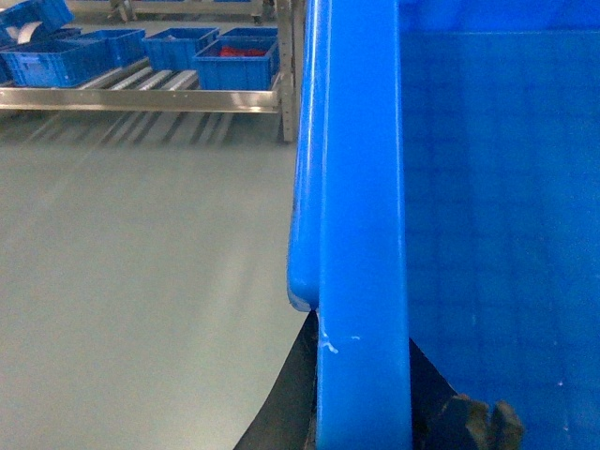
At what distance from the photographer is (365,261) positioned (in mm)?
66

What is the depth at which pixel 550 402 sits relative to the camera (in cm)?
20.2

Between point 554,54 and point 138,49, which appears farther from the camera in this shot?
point 138,49

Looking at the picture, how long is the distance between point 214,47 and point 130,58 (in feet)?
2.061

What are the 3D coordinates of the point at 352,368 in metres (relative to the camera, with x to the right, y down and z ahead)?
(0.007, 0.022, 0.061)

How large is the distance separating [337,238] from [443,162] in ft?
0.650

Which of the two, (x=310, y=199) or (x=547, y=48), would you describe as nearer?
(x=310, y=199)

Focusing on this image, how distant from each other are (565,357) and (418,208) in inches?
4.57

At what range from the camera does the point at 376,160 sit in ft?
0.229

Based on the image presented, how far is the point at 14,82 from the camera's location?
185.5 cm

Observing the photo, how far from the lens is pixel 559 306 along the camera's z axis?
0.710 feet

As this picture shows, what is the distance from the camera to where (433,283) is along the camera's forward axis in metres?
0.222

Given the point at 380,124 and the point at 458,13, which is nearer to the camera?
the point at 380,124

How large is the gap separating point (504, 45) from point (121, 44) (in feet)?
8.019

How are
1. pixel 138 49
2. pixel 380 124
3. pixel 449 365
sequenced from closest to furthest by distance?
1. pixel 380 124
2. pixel 449 365
3. pixel 138 49

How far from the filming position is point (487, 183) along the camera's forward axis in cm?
23.7

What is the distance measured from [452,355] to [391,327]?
0.171 meters

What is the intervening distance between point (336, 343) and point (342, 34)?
62 millimetres

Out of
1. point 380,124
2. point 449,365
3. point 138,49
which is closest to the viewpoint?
point 380,124

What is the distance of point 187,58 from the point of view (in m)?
2.109

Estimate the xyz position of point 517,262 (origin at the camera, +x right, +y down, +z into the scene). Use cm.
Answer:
(12.4, 1.7, 22.4)

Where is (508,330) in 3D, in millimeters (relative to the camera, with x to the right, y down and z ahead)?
(114, 56, 214)

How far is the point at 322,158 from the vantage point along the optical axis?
7.3 cm
